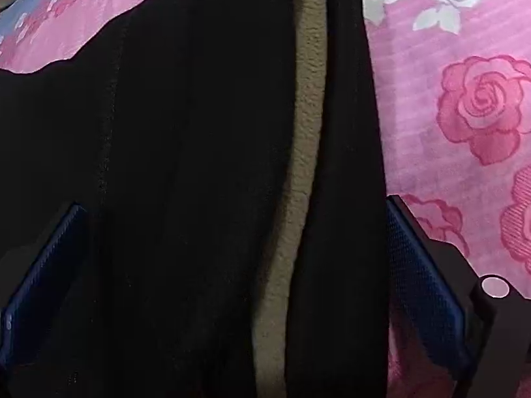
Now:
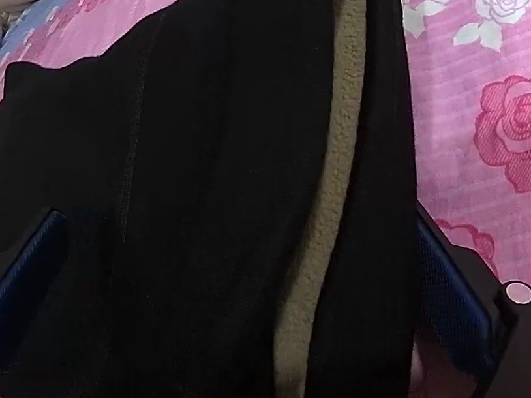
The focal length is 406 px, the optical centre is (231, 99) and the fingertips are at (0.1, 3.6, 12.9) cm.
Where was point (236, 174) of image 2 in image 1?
[205, 163]
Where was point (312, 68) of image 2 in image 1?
[272, 58]
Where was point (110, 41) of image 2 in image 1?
[79, 44]
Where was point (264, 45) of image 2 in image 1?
[226, 40]
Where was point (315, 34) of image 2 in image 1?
[278, 28]
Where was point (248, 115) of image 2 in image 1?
[213, 106]
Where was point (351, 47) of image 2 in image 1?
[314, 39]
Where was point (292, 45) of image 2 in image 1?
[253, 38]
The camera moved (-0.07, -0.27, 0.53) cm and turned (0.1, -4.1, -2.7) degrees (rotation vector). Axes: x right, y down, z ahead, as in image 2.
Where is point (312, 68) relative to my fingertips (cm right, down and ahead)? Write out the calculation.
In image 1: (272, 58)
Lens distortion: small
Corrected for the turn = (272, 58) rotated by (-0.1, 4.1, 2.7) degrees = (303, 61)
Disparity in x = 303 - 312 = -9 px, too small to triangulate
Estimated depth ≈ 11.0 cm
Right of the camera = (x - centre x) × depth / focal length = (312 - 231) × 11.0 / 406 = 2.2 cm
Down from the camera = (y - centre y) × depth / focal length = (68 - 99) × 11.0 / 406 = -0.8 cm
Offset = (right, down, depth) - fingertips = (2.2, -0.8, 11.0) - (0.1, 3.6, 12.9) = (2.1, -4.4, -1.9) cm
Between the fingers? no
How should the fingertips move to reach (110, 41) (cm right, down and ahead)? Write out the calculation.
In image 1: (79, 44)
Lens distortion: small
Corrected for the turn = (79, 44) rotated by (-0.1, 4.1, 2.7) degrees = (114, 40)
Disparity in x = 114 - 110 = 4 px, too small to triangulate
Estimated depth ≈ 34.3 cm
Right of the camera ≈ -10.6 cm
Down from the camera ≈ -5.1 cm
Offset = (right, down, depth) - fingertips = (-10.6, -5.1, 34.3) - (0.1, 3.6, 12.9) = (-10.7, -8.7, 21.4) cm
Between the fingers? no
